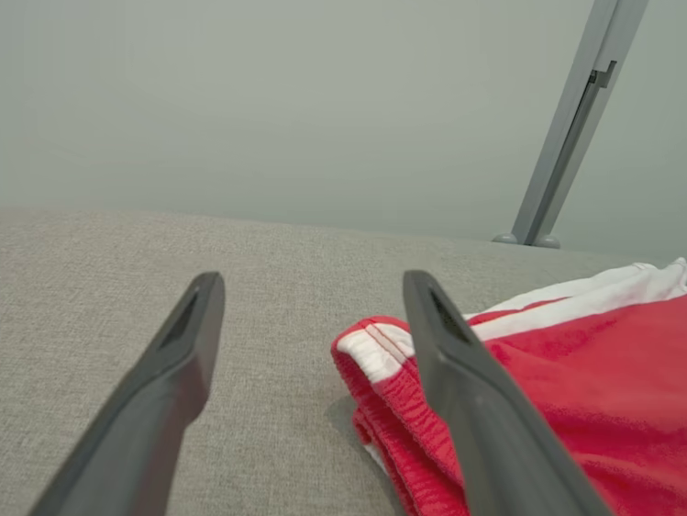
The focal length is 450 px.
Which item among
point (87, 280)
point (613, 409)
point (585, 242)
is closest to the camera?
point (613, 409)

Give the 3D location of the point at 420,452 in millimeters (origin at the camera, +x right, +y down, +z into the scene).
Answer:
(30, 75, 173)

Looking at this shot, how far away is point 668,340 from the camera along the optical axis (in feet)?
0.854

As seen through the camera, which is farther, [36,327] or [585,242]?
[585,242]

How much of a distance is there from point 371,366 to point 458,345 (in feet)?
0.325

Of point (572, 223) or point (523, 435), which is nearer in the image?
point (523, 435)

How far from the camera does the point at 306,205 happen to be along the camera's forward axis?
68.1cm

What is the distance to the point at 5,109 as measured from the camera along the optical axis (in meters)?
0.590

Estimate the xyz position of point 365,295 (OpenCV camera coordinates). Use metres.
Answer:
(0.015, 0.025, 0.298)

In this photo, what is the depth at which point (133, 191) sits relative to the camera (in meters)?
0.660

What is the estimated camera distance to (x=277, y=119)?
61.3cm

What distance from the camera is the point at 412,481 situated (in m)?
0.166

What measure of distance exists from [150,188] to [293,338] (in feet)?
1.662

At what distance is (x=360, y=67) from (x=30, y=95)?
45.0 cm

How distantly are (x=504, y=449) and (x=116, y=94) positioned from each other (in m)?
0.666

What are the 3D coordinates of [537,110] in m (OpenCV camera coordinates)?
(0.268, -0.203, 0.622)

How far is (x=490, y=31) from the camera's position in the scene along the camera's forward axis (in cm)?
56.8

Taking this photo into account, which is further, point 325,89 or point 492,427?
point 325,89

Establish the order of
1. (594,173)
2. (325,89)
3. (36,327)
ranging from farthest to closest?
(594,173)
(325,89)
(36,327)

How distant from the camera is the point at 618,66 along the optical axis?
0.602 meters

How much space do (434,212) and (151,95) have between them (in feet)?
1.439

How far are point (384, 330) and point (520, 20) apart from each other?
54.0 centimetres

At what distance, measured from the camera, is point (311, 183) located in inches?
26.14
